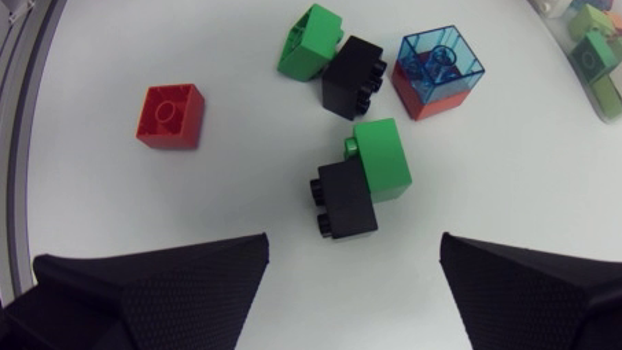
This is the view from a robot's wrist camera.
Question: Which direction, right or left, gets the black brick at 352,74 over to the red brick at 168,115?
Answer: Left.

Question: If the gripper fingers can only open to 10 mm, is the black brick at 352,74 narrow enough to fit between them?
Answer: No.

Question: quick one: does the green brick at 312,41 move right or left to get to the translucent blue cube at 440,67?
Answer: Right.

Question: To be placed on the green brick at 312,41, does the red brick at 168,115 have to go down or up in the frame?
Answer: Up.

